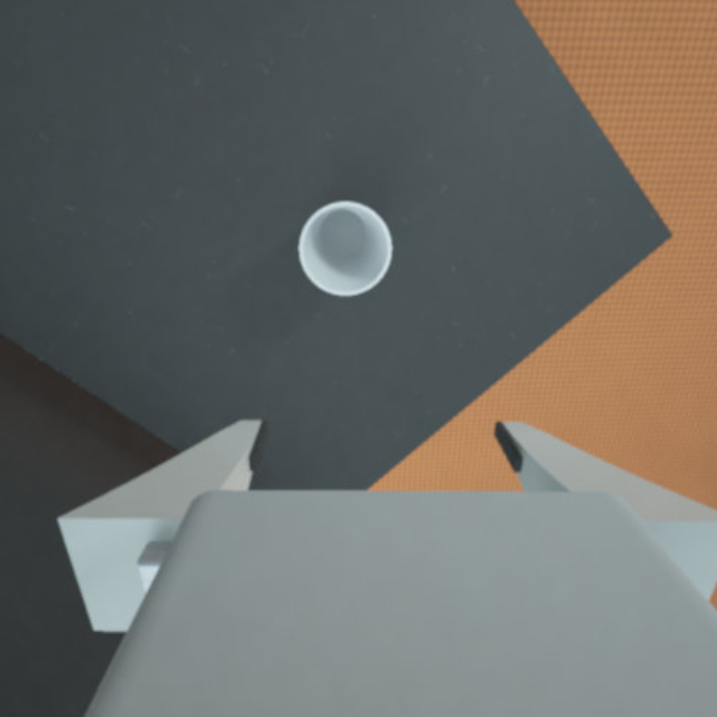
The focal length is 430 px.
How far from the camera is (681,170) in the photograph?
1.121 meters

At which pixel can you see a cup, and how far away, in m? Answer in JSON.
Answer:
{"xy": [345, 248], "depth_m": 0.509}

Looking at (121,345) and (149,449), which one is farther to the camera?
(149,449)

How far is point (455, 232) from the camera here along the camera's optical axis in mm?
513

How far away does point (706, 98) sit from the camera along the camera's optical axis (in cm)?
105.5

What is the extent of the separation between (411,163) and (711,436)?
158.8 centimetres

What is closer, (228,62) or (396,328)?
(228,62)

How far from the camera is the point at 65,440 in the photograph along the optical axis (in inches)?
25.47

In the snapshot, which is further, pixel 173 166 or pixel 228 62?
pixel 173 166

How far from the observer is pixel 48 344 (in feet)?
1.769

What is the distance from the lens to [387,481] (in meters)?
1.478

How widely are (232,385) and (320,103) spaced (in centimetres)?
35.3

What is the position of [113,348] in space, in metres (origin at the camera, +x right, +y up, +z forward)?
(-0.311, 0.013, 0.547)

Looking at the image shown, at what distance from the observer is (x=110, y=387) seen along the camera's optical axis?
1.865 ft

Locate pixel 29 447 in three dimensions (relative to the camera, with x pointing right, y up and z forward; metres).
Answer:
(-0.456, -0.124, 0.598)

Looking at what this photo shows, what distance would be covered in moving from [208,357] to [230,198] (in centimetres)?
19.9

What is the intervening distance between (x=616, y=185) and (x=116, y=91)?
0.552 meters

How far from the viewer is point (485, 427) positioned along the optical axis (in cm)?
141.2
